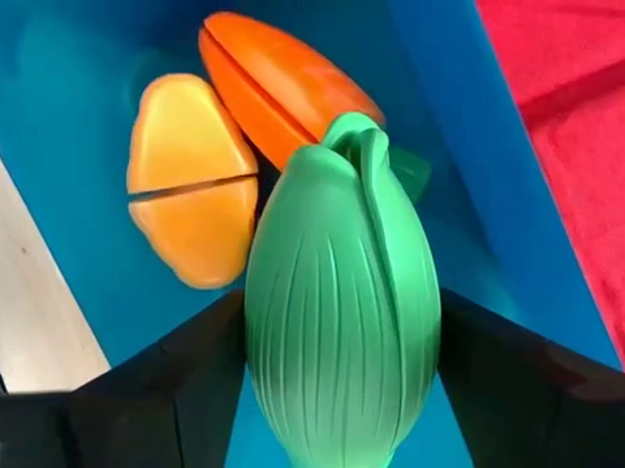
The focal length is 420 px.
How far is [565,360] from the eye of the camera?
0.223ft

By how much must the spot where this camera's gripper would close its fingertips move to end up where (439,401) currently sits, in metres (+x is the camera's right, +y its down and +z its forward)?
(0.038, 0.042, 0.045)

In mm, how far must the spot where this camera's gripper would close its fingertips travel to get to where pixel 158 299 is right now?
72

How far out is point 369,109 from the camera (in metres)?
0.13

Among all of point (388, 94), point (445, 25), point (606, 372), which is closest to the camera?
point (606, 372)

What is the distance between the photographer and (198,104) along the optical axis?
140mm

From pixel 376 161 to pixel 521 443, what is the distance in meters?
0.05

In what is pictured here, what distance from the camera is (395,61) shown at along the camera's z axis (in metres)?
0.16

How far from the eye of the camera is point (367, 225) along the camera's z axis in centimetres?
7.7

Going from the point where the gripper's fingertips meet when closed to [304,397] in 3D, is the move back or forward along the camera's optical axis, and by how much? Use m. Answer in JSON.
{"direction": "back", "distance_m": 0.024}

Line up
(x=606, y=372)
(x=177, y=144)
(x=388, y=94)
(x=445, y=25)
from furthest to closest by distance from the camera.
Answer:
(x=388, y=94), (x=177, y=144), (x=445, y=25), (x=606, y=372)

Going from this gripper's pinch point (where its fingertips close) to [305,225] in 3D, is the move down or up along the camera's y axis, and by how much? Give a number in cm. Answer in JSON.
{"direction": "up", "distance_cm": 2.0}

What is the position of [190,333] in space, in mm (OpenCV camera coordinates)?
(-23, 19, 79)

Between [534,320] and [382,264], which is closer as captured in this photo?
[382,264]

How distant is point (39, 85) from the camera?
0.429 ft

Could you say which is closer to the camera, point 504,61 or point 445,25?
point 445,25

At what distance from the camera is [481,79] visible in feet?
0.34

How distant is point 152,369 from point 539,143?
0.14 meters

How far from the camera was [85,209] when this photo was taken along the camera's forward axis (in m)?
0.13

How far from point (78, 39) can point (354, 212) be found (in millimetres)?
120

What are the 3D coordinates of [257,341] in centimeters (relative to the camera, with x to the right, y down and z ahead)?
(-1.2, 2.3, 8.9)

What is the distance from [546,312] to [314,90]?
0.10m

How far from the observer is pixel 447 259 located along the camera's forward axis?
0.17 meters

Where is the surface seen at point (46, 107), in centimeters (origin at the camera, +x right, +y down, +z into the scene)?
(-8.5, -4.0, 13.2)

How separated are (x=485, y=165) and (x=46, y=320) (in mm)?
202

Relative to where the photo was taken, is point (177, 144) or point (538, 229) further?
point (177, 144)
